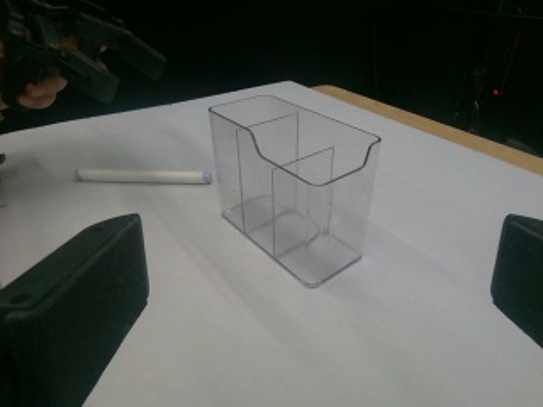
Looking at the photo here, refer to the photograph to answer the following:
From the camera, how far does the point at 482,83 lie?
1947 mm

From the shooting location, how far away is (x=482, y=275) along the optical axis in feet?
0.905

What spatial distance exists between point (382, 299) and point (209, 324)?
0.394 ft

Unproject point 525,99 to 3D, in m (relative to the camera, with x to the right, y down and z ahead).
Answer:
(1.352, -0.557, 1.921)

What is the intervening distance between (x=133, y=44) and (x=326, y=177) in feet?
0.770

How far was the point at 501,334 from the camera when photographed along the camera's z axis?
0.231 m

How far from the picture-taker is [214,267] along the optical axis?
0.287 m

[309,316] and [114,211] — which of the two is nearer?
[309,316]

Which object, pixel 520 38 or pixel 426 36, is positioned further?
pixel 520 38

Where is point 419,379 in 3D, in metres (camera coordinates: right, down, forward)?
(0.084, 0.100, 0.207)

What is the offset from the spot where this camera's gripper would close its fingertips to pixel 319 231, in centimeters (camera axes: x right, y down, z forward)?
(2.0, 1.2, 12.7)

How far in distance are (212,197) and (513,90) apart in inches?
85.91

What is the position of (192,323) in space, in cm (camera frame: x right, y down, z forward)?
(-5.1, 7.8, 24.1)

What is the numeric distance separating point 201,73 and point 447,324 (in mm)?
818

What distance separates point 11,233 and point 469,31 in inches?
80.48

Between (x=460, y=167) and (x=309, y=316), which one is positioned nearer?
(x=309, y=316)

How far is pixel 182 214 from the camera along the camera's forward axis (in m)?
0.348

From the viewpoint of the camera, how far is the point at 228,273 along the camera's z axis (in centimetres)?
28.1

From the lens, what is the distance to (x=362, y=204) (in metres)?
0.254

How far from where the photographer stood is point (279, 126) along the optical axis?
0.948ft

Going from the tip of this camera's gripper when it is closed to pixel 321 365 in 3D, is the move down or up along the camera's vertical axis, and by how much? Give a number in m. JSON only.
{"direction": "down", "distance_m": 0.088}

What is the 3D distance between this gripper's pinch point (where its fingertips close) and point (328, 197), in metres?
0.115

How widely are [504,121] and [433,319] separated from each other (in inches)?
88.08

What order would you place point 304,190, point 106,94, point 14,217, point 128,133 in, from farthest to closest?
point 128,133 → point 14,217 → point 106,94 → point 304,190

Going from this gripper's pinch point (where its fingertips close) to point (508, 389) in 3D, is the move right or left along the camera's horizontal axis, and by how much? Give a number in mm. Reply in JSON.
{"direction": "right", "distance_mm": 120}

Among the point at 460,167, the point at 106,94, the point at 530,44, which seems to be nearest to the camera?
the point at 106,94

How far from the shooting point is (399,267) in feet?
0.936
